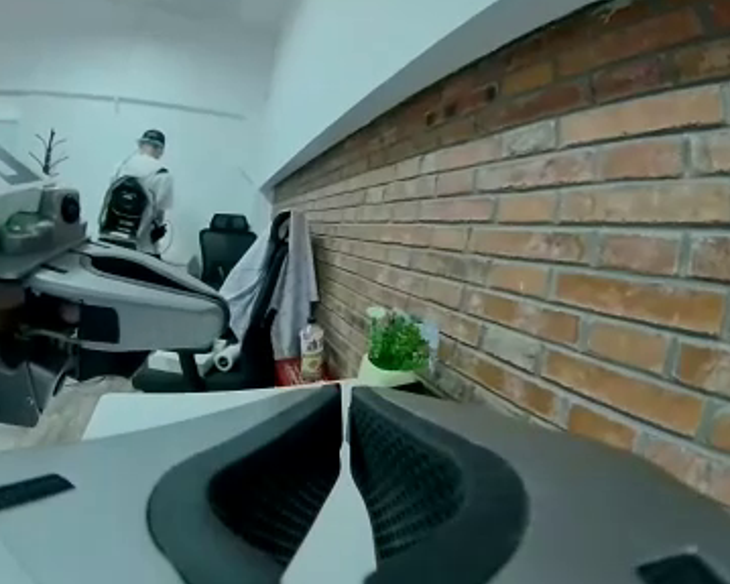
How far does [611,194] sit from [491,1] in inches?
12.98

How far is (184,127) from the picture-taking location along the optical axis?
232.5 cm

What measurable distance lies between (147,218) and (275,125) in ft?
3.721

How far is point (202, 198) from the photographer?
8.413ft

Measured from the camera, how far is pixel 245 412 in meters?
0.093

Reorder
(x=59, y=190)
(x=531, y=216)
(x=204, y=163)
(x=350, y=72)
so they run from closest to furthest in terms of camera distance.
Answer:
(x=59, y=190)
(x=531, y=216)
(x=350, y=72)
(x=204, y=163)

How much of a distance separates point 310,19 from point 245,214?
6.277 feet

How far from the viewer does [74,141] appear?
1.879 meters

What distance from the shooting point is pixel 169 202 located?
74.96 inches

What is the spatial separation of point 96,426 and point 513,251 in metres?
0.735

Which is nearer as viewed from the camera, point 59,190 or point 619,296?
point 59,190

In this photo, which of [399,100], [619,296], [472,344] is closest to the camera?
[619,296]

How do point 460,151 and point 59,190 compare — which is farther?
point 460,151

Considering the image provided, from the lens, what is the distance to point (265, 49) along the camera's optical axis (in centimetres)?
244.8

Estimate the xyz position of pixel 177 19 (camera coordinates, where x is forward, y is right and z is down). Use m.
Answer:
(1.973, -1.884, -2.662)

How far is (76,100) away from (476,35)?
11.349 feet

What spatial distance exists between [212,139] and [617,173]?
10.148 feet

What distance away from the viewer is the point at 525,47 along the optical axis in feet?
1.366

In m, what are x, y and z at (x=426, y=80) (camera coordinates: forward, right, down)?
(0.578, 0.146, -0.468)

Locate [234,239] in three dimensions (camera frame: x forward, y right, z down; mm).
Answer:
(2689, -1225, -472)

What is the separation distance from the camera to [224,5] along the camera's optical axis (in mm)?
1972

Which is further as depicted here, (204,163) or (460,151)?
(204,163)

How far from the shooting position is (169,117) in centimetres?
223.9
